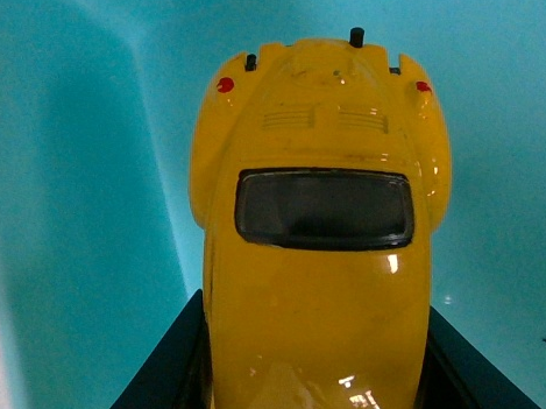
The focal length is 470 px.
- which nearer the point at column 35, row 232 or the point at column 474, row 330: point at column 35, row 232
- measured depth of the point at column 347, row 240 (centimetres): 7.0
- the point at column 545, row 365 → the point at column 474, row 330 length (centimetres): 2.8
- the point at column 545, row 365 depth (centimetres): 18.5
- the point at column 437, row 170 distance from viewpoint (centimetres): 8.1
